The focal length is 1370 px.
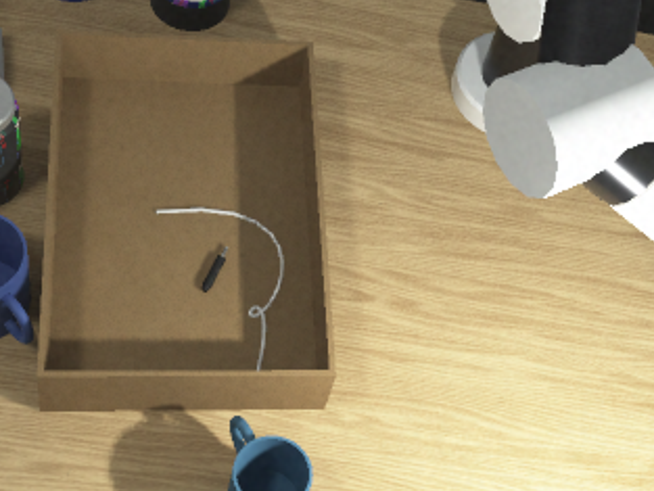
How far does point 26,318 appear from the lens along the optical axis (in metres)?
1.228

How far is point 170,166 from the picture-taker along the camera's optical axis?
1.410m

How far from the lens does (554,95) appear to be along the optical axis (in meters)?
1.015

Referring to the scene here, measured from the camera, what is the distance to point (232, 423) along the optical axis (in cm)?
122.4

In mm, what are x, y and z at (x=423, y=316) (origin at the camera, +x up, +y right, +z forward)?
(-71, 96, 1367)

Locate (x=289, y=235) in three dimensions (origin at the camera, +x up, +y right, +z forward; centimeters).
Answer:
(1.1, -3.8, 138.9)

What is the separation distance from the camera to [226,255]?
1.366m

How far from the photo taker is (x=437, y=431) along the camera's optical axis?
1.307m

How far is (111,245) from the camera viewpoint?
1.354 meters

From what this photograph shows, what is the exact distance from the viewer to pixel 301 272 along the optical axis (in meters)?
1.369

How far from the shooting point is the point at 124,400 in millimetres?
1253

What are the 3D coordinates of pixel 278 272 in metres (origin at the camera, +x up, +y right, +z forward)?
(-0.027, -0.047, 1.365)
